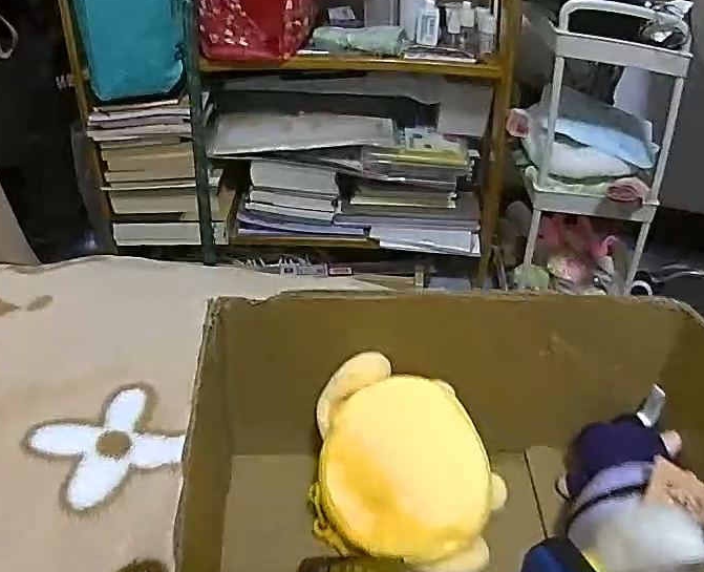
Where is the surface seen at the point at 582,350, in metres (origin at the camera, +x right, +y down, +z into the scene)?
(0.118, 0.030, 0.315)

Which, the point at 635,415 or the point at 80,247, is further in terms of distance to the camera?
the point at 80,247

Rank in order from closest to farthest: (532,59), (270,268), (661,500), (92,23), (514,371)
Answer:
(661,500)
(514,371)
(92,23)
(532,59)
(270,268)

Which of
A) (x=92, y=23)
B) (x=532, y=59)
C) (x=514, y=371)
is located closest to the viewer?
(x=514, y=371)

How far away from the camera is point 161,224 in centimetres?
108.5

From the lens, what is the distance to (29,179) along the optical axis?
107.1 cm

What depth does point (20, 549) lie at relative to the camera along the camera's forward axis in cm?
28.1

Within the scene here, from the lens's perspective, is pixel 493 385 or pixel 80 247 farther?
pixel 80 247

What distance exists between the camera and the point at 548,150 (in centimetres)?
85.6

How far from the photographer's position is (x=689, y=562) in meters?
0.18

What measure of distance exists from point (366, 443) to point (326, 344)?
50 millimetres

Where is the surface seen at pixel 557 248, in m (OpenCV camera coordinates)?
(0.366, -0.072, 1.111)

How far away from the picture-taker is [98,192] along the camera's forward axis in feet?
3.48

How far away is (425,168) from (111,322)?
720mm

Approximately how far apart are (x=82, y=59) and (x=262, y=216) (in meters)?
0.41

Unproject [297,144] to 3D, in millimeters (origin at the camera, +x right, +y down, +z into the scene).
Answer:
(-85, -233, 1046)

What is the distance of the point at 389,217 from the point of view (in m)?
1.13

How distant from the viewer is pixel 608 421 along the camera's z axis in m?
0.34

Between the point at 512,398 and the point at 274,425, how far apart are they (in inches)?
4.95

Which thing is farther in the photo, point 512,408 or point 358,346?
point 512,408

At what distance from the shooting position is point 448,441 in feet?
0.91

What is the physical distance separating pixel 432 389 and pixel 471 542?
0.07 m

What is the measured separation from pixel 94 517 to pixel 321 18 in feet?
3.00
